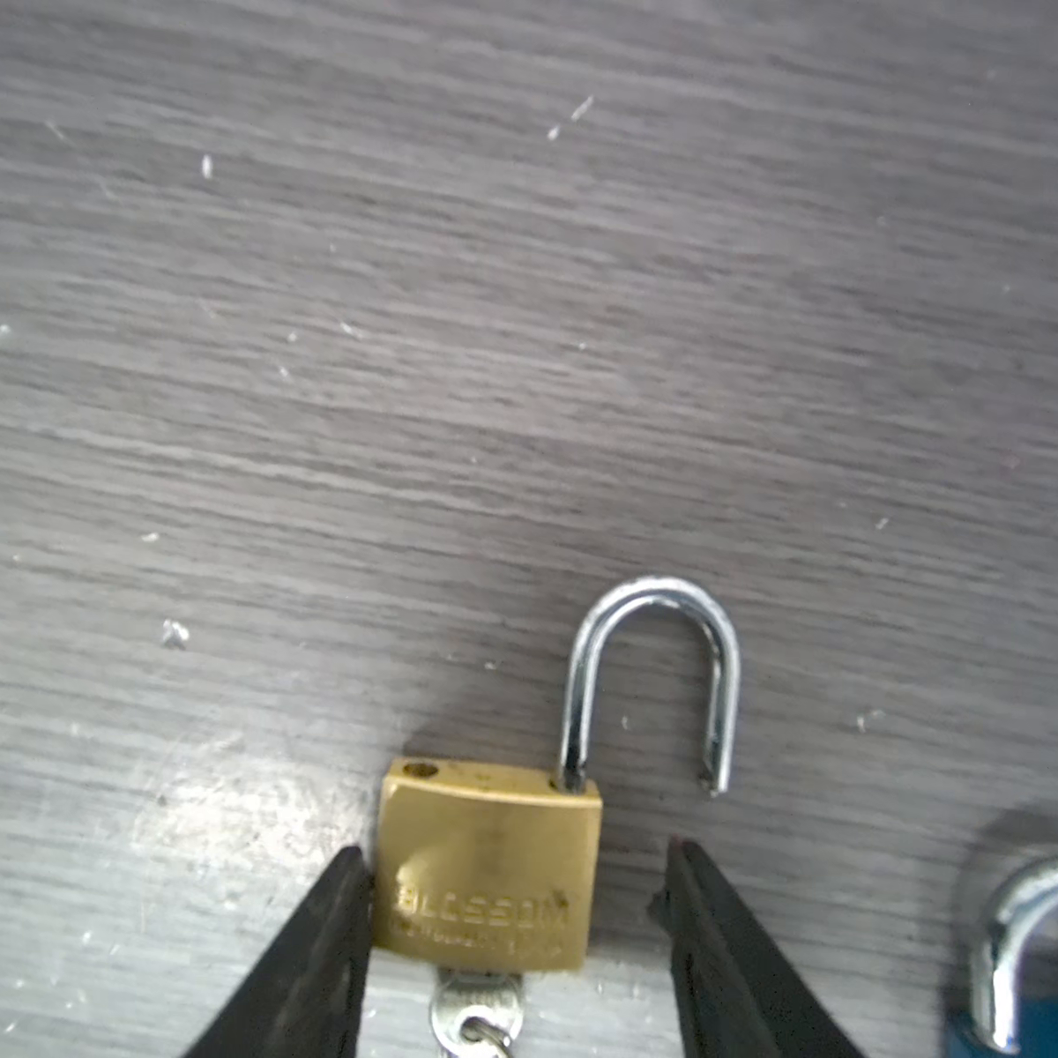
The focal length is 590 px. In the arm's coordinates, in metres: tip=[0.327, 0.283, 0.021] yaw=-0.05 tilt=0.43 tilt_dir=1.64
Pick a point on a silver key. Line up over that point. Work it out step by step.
Silver key: pixel (474, 1003)
Going straight down, the gripper lands at: (516, 875)
Gap right in the image ≈ -0.007 m
Gap up in the image ≈ -0.021 m
Image right, in the arm's axes = (cos(yaw), sin(yaw)) = (cos(-0.05), sin(-0.05)) = (0.999, -0.050)
Image up, in the arm's axes = (-sin(yaw), cos(yaw)) = (0.050, 0.999)
Move = gap right * image right + gap up * image up = -0.007 * (0.999, -0.050) + (-0.021) * (0.050, 0.999) = (-0.008, -0.021) m
New position = tip + move = (0.327, 0.283) + (-0.008, -0.021) = (0.319, 0.262) m
Length of the move = sqrt((-0.008)^2 + (-0.021)^2) = 0.022 m
Lined up to begin with (within 0.02 m)? 0.022 >= 0.02, so no
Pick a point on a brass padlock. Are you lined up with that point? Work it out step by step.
Brass padlock: pixel (488, 871)
Going straight down, the gripper lands at: (516, 875)
Gap right in the image ≈ -0.004 m
Gap up in the image ≈ 0.003 m
Image right, in the arm's axes = (cos(yaw), sin(yaw)) = (cos(-0.05), sin(-0.05)) = (0.999, -0.050)
Image up, in the arm's axes = (-sin(yaw), cos(yaw)) = (0.050, 0.999)
Move = gap right * image right + gap up * image up = -0.004 * (0.999, -0.050) + 0.003 * (0.050, 0.999) = (-0.004, 0.003) m
New position = tip + move = (0.327, 0.283) + (-0.004, 0.003) = (0.323, 0.286) m
Length of the move = sqrt((-0.004)^2 + 0.003^2) = 0.005 m
Lined up (within 0.02 m)? 0.005 < 0.02, so yes
